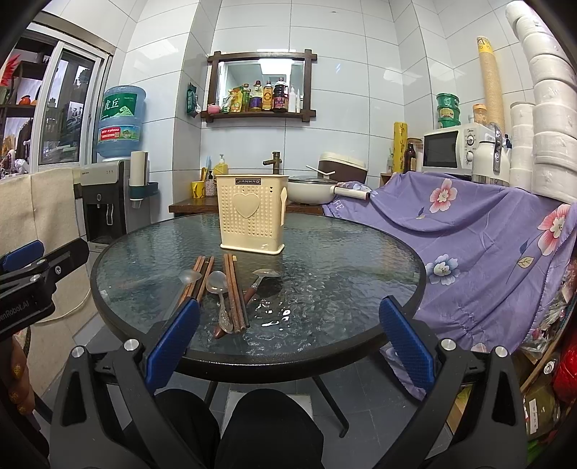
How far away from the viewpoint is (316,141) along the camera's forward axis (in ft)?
4.600

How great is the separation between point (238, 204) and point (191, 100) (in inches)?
41.46

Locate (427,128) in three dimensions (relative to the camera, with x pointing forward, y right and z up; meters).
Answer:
(1.080, 0.876, 0.657)

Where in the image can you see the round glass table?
(325,253)

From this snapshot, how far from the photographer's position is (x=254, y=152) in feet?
4.635

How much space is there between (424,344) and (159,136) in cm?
132.2

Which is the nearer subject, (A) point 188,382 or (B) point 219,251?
(B) point 219,251

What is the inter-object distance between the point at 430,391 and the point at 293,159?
4.885ft

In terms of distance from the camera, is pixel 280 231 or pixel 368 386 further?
pixel 368 386

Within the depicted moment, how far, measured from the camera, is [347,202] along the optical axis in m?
1.033

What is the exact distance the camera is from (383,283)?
33.4cm

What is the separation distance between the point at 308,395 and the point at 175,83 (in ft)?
5.521

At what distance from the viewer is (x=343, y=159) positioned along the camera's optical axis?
1232mm

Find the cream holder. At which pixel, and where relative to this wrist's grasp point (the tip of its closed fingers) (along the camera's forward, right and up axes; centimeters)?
(252, 213), offset (29.9, -7.0, 7.5)

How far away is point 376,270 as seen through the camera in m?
0.384

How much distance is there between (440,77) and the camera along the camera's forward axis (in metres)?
0.915

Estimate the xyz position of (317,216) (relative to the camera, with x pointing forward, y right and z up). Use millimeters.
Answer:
(853, 111, 63)

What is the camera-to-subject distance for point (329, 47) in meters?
1.196

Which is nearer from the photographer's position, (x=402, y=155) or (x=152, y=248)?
(x=152, y=248)
